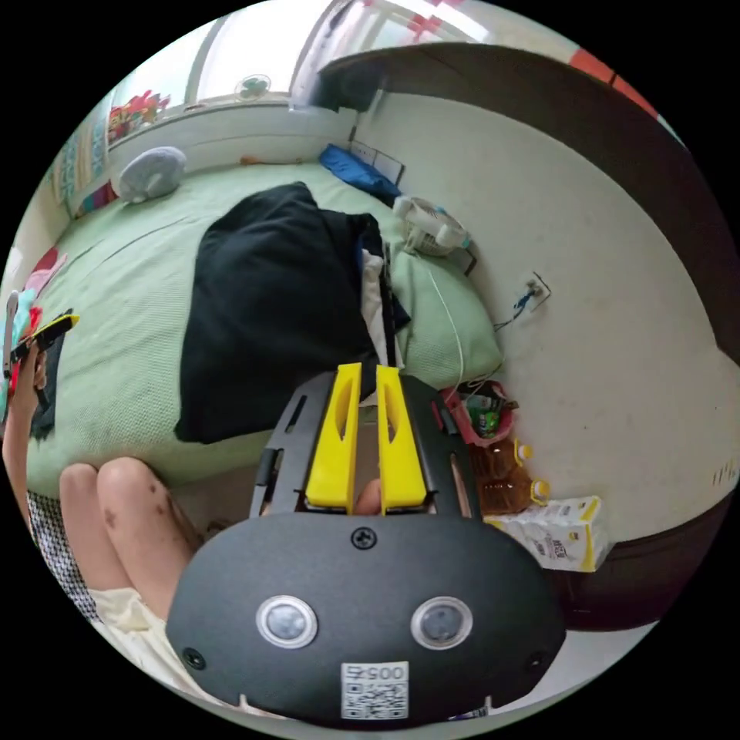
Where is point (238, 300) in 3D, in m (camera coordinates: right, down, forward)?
(-0.165, -0.095, 0.238)

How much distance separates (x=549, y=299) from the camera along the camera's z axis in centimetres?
53.0

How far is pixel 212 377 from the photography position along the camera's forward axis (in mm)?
214

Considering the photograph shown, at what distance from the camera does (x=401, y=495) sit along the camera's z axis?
6.1 centimetres

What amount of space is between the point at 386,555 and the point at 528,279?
0.835 m

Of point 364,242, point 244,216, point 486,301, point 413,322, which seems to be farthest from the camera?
point 486,301

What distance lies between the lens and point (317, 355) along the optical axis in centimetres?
26.9

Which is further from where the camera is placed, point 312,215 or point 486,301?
point 486,301

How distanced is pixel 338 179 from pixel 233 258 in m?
1.079

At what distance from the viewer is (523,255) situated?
21.69 inches

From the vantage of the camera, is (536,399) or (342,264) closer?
(342,264)

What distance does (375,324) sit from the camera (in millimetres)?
382

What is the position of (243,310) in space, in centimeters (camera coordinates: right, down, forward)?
(-15.6, -8.1, 23.9)

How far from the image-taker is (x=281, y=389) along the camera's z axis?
0.255 m

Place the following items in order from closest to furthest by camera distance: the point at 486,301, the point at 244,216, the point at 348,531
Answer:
the point at 348,531 → the point at 244,216 → the point at 486,301

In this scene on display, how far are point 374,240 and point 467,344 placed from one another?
34.9cm

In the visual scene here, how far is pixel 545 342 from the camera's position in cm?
58.7

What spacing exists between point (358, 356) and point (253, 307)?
0.151 metres

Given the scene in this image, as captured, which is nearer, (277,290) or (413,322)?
(277,290)

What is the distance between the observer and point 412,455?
0.237 feet

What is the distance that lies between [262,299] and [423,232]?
1.894 feet

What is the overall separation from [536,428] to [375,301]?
30.86 inches

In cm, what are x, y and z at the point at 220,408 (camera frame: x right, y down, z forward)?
(-18.1, 4.1, 22.7)
